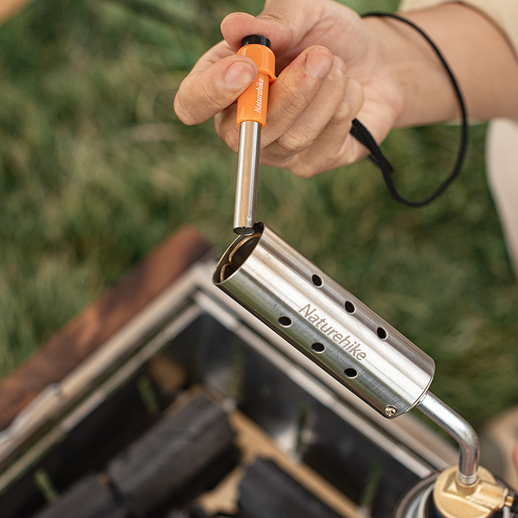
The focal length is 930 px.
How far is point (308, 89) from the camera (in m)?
0.499
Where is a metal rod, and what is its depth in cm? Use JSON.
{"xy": [247, 178], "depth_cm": 46.0}
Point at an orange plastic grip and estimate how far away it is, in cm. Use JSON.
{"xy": [258, 85], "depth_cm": 49.0}
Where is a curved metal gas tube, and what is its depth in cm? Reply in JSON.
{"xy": [456, 433], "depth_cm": 44.8}
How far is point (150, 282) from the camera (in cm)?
69.3
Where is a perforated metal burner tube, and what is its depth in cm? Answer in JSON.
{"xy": [325, 322], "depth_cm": 42.0}
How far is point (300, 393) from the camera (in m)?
0.624
